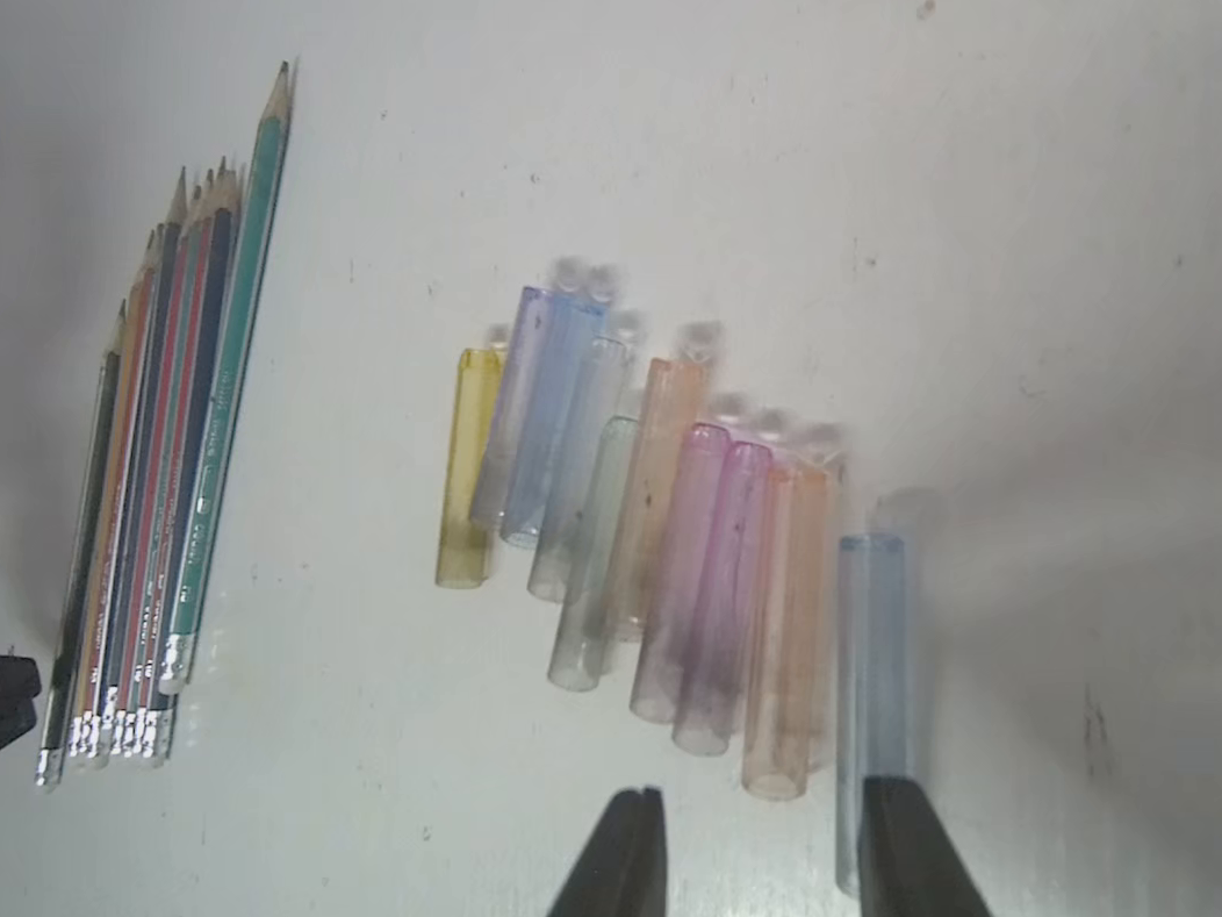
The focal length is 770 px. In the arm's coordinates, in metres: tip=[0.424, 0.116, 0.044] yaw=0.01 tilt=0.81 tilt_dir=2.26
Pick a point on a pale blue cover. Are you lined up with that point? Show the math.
Pale blue cover: at (868, 661)
Spot straight below the gripper: (831, 768)
Gap right in the picture ≈ 0.006 m
Gap up in the picture ≈ 0.015 m
Picture right, in the arm's axes = (cos(yaw), sin(yaw)) = (cos(0.01), sin(0.01)) = (1.000, 0.010)
Picture up, in the arm's axes = (-sin(yaw), cos(yaw)) = (-0.010, 1.000)
Move = gap right · picture right + gap up · picture up = 0.006 · (1.000, 0.010) + 0.015 · (-0.010, 1.000) = (0.006, 0.015) m
Target = tip + move = (0.424, 0.116) + (0.006, 0.015) = (0.430, 0.131) m
Length of the move = √(0.006² + 0.015²) = 0.016 m
Lined up (within 0.02 m)? 0.016 < 0.02, so yes
